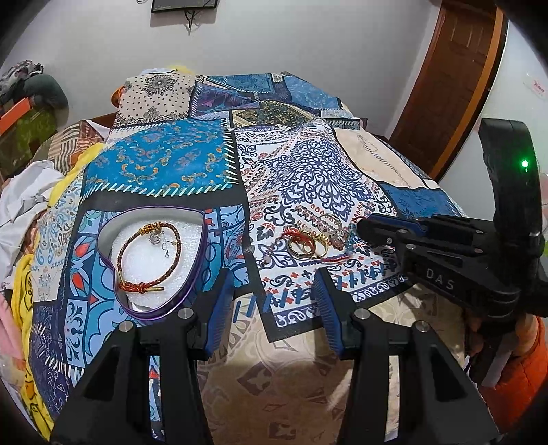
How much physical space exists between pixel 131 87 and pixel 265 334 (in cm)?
67.5

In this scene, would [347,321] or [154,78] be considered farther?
[154,78]

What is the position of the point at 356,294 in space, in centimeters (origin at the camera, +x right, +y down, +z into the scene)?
(5.3, 4.9, 12.5)

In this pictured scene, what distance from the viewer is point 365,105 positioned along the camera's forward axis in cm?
163.2

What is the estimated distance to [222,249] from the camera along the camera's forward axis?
185 mm

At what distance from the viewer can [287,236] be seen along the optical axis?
0.537 ft

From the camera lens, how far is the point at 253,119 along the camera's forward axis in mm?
417

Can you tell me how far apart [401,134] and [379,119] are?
11.18 inches

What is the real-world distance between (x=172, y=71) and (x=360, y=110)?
5.632 ft

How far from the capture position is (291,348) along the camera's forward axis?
97 mm

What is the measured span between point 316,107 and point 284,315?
2.254ft

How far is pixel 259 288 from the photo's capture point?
12.8cm

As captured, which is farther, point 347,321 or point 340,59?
point 340,59

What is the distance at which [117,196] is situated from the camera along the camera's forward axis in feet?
0.618

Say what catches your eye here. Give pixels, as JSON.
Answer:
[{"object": "braided red-gold bracelet", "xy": [147, 257]}]

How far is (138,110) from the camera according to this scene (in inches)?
16.38

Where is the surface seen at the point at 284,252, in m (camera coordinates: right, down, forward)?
(0.007, 0.023, 0.155)

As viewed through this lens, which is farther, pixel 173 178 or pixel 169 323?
pixel 173 178
